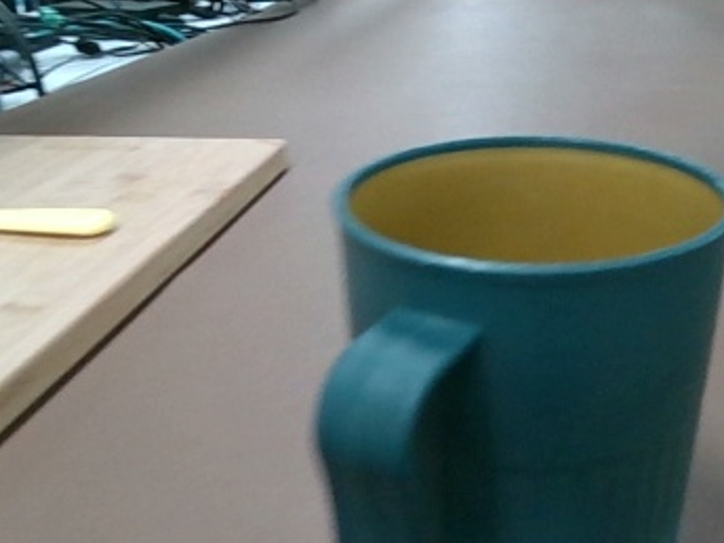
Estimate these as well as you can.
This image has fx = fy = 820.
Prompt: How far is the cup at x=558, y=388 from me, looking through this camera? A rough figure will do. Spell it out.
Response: One hundred forty-two millimetres

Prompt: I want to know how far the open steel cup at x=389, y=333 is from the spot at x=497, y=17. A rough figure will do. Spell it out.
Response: Not in frame

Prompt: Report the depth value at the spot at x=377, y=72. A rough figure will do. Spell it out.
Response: Seven hundred eighty-five millimetres

